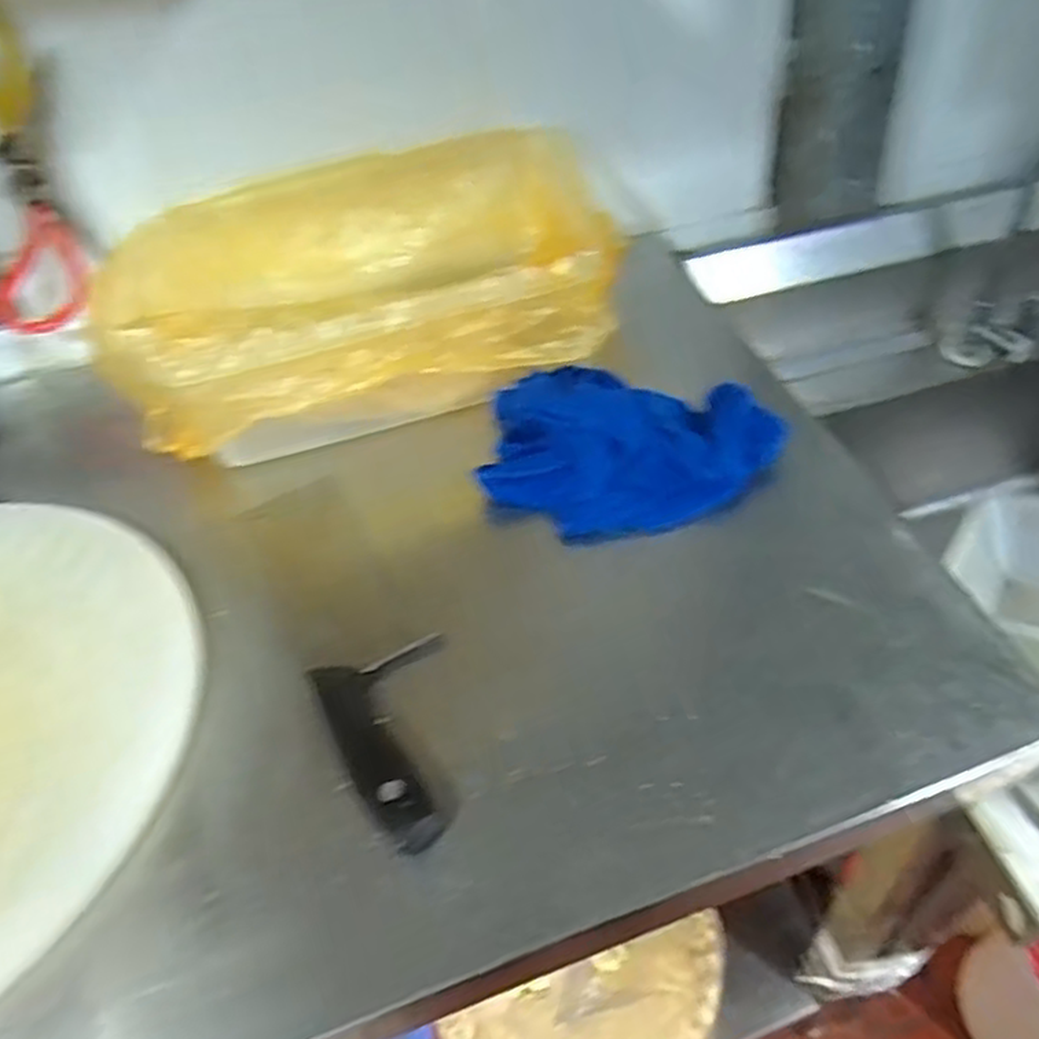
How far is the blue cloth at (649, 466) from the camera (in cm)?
57.6
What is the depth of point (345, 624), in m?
0.48
